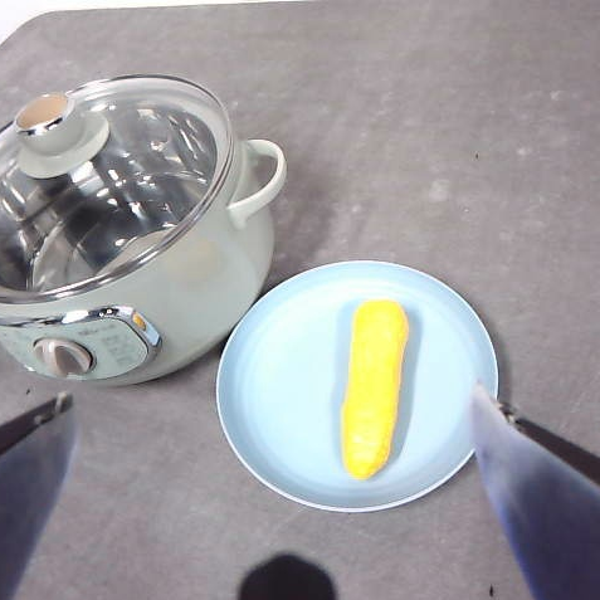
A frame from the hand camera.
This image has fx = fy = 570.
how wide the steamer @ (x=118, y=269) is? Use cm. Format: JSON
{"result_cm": 23.7}
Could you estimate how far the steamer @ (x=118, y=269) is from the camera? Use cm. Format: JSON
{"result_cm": 36.1}
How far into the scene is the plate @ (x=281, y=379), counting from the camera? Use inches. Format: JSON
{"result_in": 17.2}
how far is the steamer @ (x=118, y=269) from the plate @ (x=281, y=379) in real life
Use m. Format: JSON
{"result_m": 0.152}
